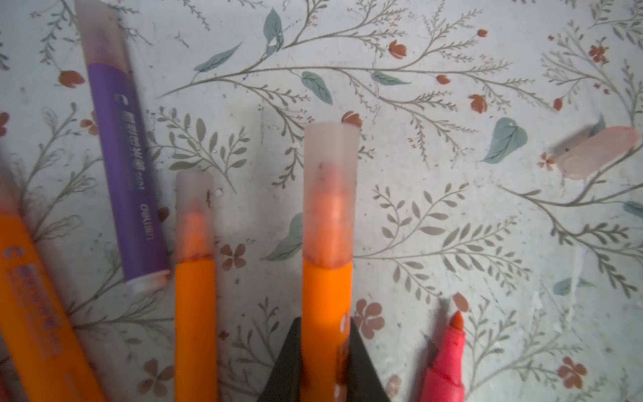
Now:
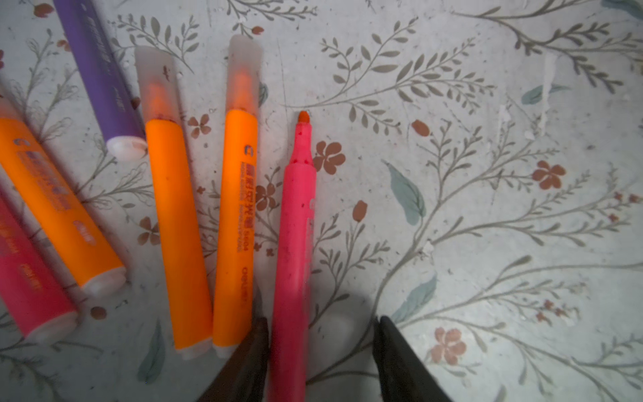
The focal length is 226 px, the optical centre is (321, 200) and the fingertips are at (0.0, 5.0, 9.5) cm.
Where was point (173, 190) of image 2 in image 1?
[199, 355]
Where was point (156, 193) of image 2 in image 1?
[177, 355]
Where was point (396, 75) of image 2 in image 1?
[442, 240]
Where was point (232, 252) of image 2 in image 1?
out of view
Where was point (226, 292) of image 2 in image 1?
out of view
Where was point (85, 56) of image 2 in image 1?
[116, 160]
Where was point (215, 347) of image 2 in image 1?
out of view
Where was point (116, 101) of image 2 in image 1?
[145, 225]
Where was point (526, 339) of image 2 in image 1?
out of view
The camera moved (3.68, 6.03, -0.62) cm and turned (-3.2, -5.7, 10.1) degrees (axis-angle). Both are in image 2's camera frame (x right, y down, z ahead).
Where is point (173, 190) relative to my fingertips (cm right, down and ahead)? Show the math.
Match in image 1: (199, 355)
Lens distortion: small
With the camera's turn undone = (199, 355) rotated by (3.2, 5.7, -10.1) degrees = (256, 347)
Shift in y = 347 − 190 = 157 px
Pixels from centre = 347 − 200 = 147 px
Depth = (focal length × move down − pixels from centre × move ahead) / shift = (226 × 6.03 − 147 × (-0.62)) / 157 = (1362.78 − (-91.14)) / 157 = 1453.92 / 157 = 9.3 cm
Right of the camera = (x − centre x) × depth / focal length = (173 − 321) × 9.3 / 226 = -6.1 cm
Down from the camera = (y − centre y) × depth / focal length = (190 − 200) × 9.3 / 226 = -0.4 cm
From the fingertips = (right, down, depth) − fingertips = (-6.1, -0.4, 9.3) − (0.0, 5.0, 9.5) = (-6.1, -5.4, -0.2) cm
Would closing now pinch that exact spot? no
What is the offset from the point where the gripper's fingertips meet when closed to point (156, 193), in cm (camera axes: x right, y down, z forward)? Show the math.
Match in image 1: (177, 355)
Lens distortion: small
With the camera's turn undone = (177, 355) rotated by (3.2, 5.7, -10.1) degrees = (236, 349)
Shift in y = 349 − 193 = 156 px
Pixels from centre = 349 − 200 = 149 px
Depth = (focal length × move down − pixels from centre × move ahead) / shift = (226 × 6.03 − 149 × (-0.62)) / 156 = (1362.78 − (-92.38)) / 156 = 1455.16 / 156 = 9.3 cm
Right of the camera = (x − centre x) × depth / focal length = (156 − 321) × 9.3 / 226 = -6.8 cm
Down from the camera = (y − centre y) × depth / focal length = (193 − 200) × 9.3 / 226 = -0.3 cm
From the fingertips = (right, down, depth) − fingertips = (-6.8, -0.3, 9.3) − (0.0, 5.0, 9.5) = (-6.8, -5.3, -0.2) cm
Would closing now pinch that exact spot? no
